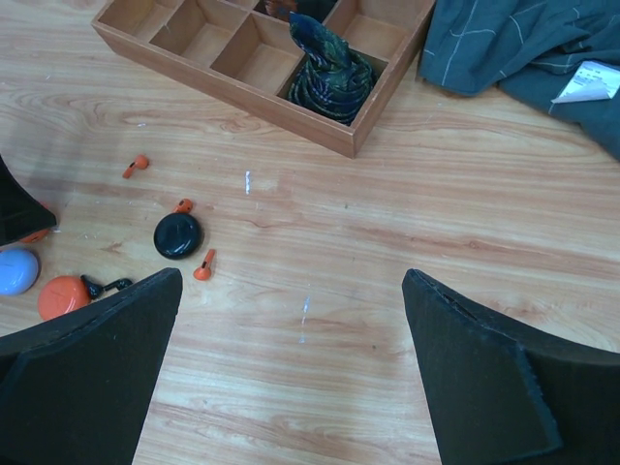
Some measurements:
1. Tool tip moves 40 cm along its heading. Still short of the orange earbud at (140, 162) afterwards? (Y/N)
N
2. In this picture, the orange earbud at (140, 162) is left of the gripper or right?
Left
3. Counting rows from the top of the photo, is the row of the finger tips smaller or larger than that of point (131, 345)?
Smaller
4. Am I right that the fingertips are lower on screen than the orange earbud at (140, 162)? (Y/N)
Y
